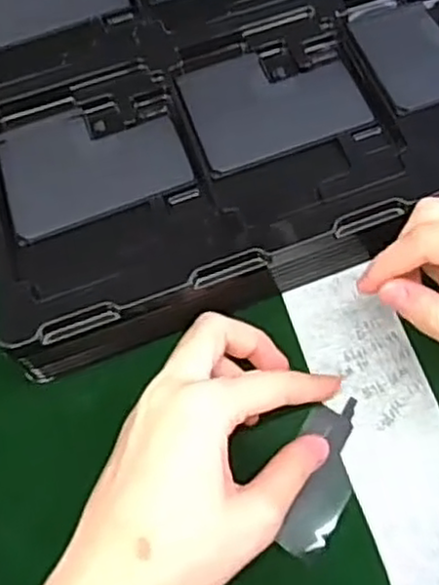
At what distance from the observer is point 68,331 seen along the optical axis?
322 millimetres

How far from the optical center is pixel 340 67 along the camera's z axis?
36.1 centimetres

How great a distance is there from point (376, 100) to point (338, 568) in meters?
0.219

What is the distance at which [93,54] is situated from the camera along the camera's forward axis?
37.9 centimetres

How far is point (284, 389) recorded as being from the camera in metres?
0.319

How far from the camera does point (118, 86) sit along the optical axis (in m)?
0.368

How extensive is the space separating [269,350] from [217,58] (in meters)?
0.162

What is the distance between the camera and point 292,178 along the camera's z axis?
33.9cm

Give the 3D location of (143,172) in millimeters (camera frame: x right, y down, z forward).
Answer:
(-39, -63, 353)

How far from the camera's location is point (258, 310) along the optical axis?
361 mm

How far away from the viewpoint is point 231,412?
0.298 m

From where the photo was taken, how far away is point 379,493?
1.089ft

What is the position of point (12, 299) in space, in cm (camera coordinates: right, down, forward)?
(-9.2, 0.1, 32.3)

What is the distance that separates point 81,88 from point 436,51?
0.653 ft

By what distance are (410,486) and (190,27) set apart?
261mm

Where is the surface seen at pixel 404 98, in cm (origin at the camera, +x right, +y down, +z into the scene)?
(9.9, -10.3, 35.1)

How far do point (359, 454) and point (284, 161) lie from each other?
14.3 centimetres
